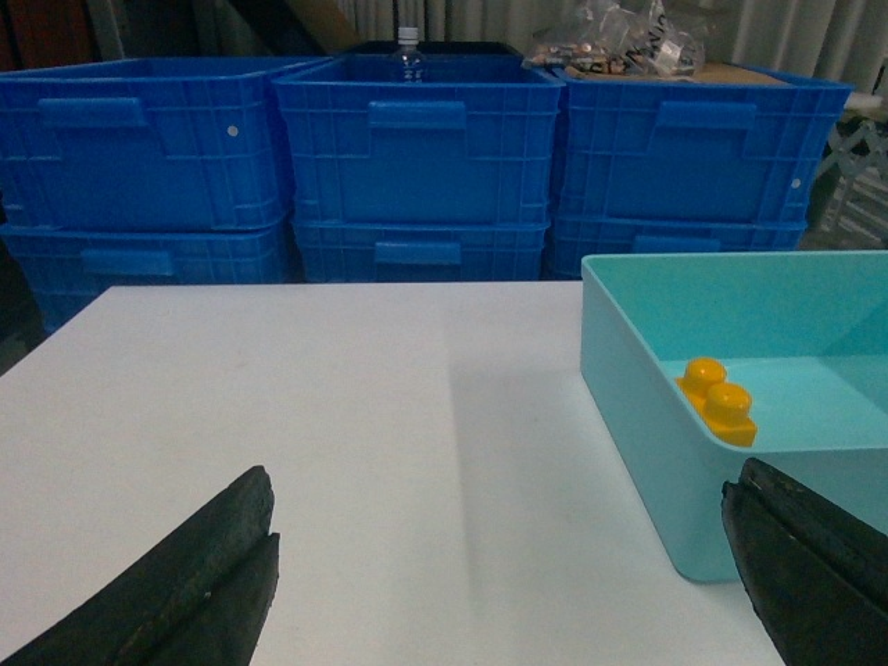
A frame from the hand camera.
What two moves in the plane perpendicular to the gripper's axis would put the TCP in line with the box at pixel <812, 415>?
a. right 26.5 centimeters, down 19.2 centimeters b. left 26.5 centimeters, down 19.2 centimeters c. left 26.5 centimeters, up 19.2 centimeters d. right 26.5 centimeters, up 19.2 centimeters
a. right 26.5 centimeters, down 19.2 centimeters
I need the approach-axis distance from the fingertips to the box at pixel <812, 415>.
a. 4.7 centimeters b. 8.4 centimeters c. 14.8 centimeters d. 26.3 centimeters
d. 26.3 centimeters
